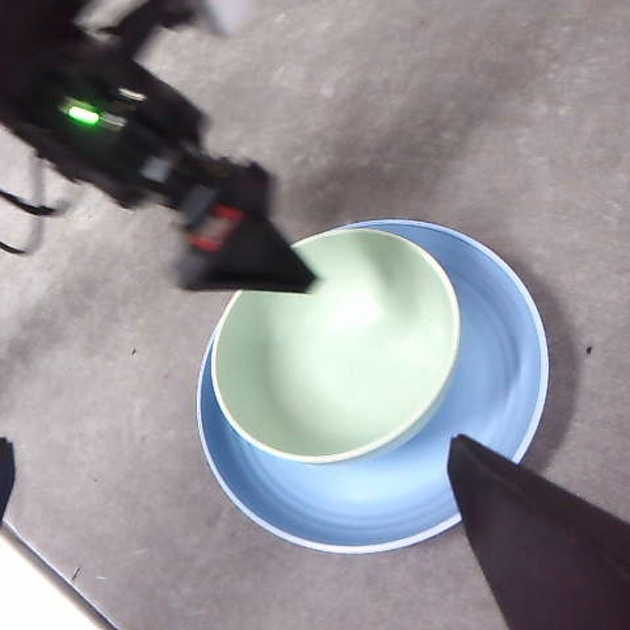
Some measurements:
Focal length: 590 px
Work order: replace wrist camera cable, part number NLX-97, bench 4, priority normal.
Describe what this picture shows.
A pale green bowl sits on a blue plate on a gray surface, with a blurry black robot arm reaching over them and dark gripper fingers at the edges.

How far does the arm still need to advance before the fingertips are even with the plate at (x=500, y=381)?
17.6cm.

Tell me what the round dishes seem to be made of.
Glazed ceramic or plastic

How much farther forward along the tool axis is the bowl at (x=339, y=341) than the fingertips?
23.1cm.

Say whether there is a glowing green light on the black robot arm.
Yes, there is.

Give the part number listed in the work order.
The part number listed is NLX-97.

